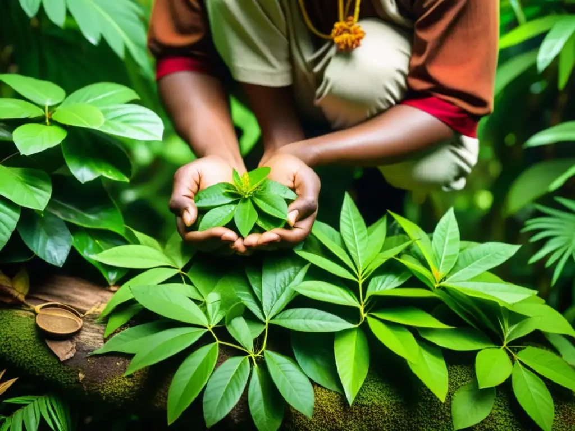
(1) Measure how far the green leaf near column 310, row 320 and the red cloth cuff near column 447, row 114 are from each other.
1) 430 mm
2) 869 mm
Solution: 1
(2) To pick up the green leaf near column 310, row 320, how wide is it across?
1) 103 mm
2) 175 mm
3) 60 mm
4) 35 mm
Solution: 4
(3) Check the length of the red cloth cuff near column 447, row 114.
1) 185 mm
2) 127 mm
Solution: 2
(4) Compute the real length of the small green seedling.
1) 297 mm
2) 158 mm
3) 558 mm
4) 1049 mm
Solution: 2
